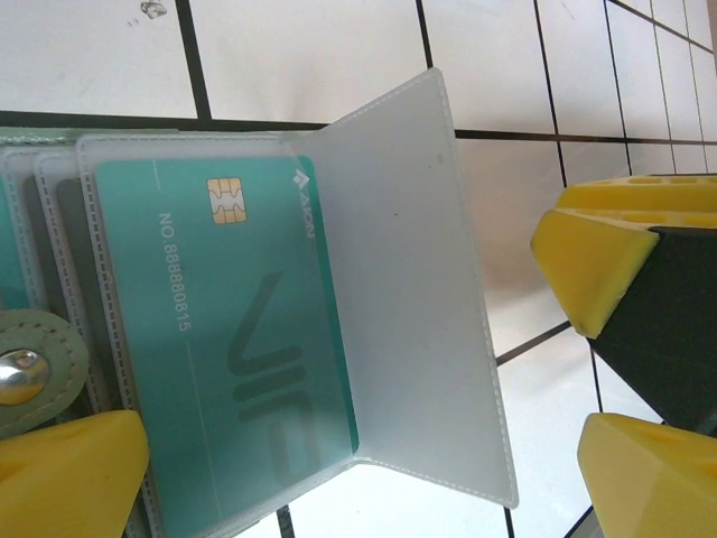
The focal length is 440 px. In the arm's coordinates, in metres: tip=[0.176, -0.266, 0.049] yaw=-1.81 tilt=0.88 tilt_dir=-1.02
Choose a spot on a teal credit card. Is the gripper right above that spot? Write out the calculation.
Teal credit card: pixel (225, 337)
Where the gripper would land: (283, 410)
Gap right in the picture ~ -0.017 m
Gap up in the picture ~ 0.020 m
Picture right, in the arm's axes = (cos(yaw), sin(yaw)) = (cos(-1.81), sin(-1.81)) = (-0.237, -0.972)
Picture up, in the arm's axes = (-sin(yaw), cos(yaw)) = (0.972, -0.237)
Move = gap right * picture right + gap up * picture up = -0.017 * (-0.237, -0.972) + 0.020 * (0.972, -0.237) = (0.023, 0.012) m
Target = tip + move = (0.176, -0.266) + (0.023, 0.012) = (0.199, -0.254) m
Length of the move = sqrt(0.023**2 + 0.012**2) = 0.026 m
Lined up (within 0.02 m)? 0.026 >= 0.02, so no
